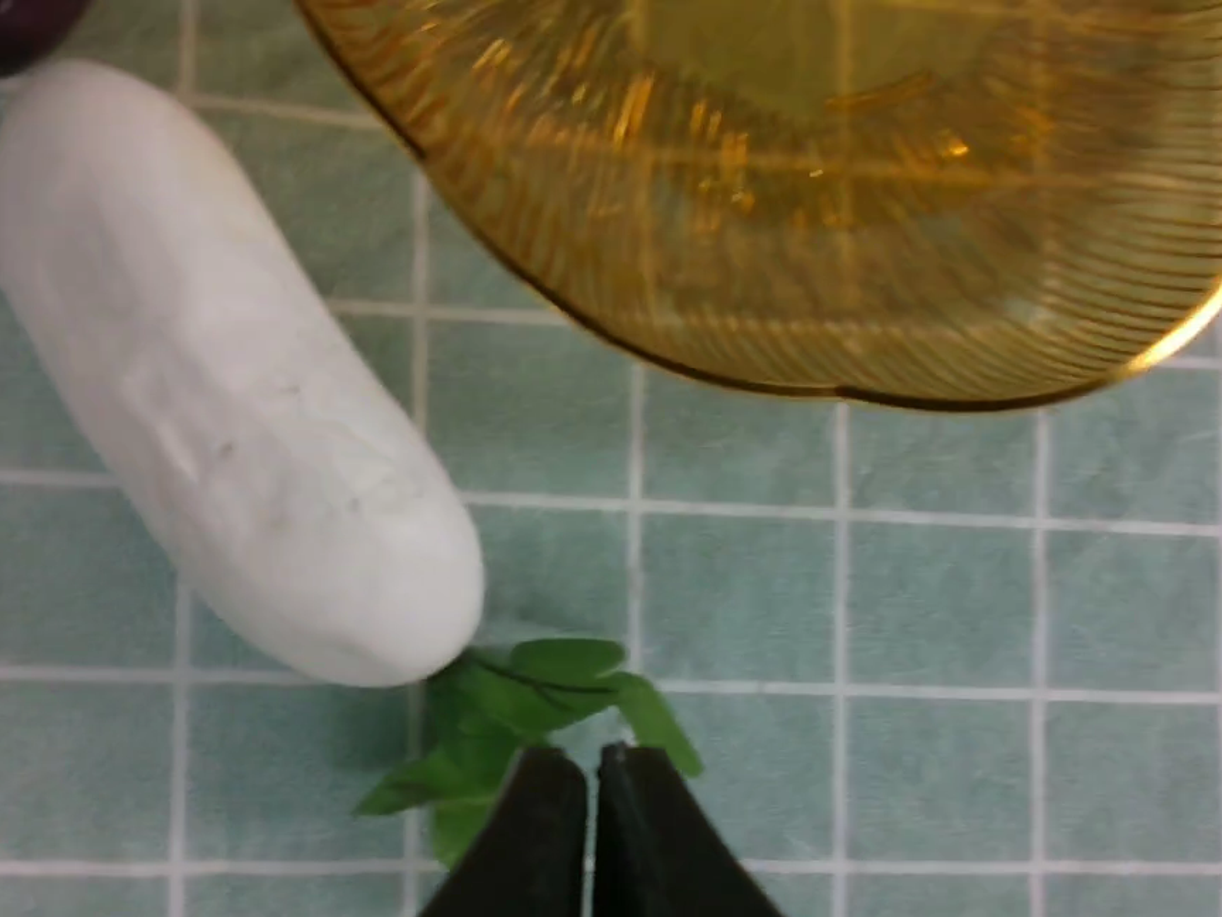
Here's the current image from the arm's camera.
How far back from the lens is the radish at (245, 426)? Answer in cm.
21.1 centimeters

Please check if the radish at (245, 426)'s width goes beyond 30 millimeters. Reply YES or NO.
YES

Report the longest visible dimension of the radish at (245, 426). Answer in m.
0.123 meters

